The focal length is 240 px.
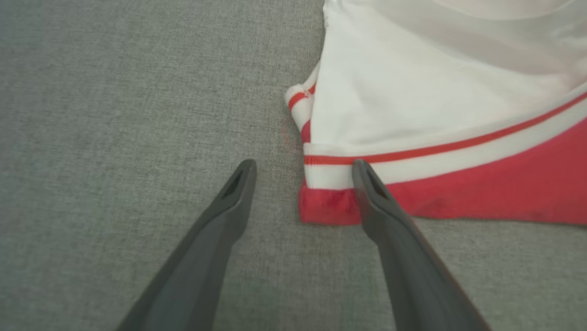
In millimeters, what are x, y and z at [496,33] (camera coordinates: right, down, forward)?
(117, -76, 128)

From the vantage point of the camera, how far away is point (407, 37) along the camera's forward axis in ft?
0.433

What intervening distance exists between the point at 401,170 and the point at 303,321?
73 millimetres

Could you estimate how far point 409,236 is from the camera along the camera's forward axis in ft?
0.228

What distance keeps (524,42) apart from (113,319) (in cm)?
24.0

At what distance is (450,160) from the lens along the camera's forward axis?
0.109m

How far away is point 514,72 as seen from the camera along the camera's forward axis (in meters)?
0.126

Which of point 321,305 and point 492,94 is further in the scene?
point 492,94

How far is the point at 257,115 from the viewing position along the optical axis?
0.114 metres

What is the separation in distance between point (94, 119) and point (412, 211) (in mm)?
150

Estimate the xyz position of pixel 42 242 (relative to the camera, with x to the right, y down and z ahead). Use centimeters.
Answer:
(-10.0, 3.1, 9.2)

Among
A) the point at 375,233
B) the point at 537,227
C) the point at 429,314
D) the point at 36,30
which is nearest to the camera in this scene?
the point at 429,314

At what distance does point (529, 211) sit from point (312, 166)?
0.103 meters

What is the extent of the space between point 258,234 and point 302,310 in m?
0.033

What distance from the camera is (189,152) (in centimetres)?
10.6

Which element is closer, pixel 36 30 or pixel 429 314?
pixel 429 314

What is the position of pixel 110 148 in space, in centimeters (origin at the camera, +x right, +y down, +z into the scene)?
(-8.1, -0.8, 10.5)

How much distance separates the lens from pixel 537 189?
0.349 ft

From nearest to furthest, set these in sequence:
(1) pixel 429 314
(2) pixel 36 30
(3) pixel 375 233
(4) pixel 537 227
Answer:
(1) pixel 429 314, (3) pixel 375 233, (4) pixel 537 227, (2) pixel 36 30

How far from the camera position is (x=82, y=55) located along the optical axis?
122mm

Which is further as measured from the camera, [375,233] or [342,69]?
[342,69]

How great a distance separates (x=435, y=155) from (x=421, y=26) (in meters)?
0.079

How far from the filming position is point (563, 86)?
4.74 inches
